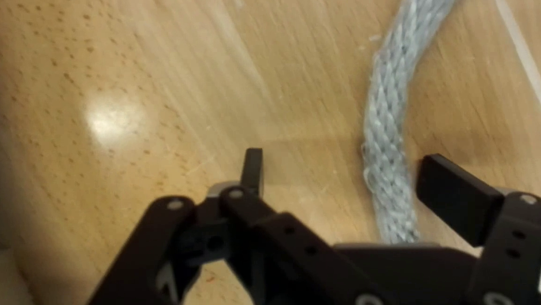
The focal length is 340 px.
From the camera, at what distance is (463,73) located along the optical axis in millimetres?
154

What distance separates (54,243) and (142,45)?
0.402 ft

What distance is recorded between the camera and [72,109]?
0.18 meters

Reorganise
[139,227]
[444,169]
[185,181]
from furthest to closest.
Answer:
1. [185,181]
2. [444,169]
3. [139,227]

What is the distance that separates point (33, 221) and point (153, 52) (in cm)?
11.8

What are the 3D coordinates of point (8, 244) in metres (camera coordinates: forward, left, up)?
(0.200, 0.149, -0.052)

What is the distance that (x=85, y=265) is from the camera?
7.76 inches

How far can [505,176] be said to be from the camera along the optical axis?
6.32 inches

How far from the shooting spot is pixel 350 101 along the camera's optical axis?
163 millimetres

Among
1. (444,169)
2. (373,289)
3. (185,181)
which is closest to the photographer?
(373,289)

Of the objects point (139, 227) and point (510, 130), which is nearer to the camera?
point (139, 227)

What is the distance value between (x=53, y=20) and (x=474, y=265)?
0.20 m

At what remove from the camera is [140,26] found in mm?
170

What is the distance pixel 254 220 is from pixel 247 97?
84 millimetres

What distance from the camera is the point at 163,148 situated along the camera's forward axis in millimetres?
180

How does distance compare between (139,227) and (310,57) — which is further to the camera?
(310,57)

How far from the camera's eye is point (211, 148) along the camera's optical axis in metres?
0.18

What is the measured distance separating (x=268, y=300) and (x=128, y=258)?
0.04 m

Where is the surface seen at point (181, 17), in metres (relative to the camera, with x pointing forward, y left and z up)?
(0.166, 0.043, 0.065)

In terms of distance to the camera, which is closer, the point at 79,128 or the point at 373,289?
the point at 373,289

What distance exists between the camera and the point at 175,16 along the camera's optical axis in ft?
0.55

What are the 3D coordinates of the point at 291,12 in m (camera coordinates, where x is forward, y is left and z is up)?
(0.159, -0.010, 0.065)

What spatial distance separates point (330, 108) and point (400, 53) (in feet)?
0.13
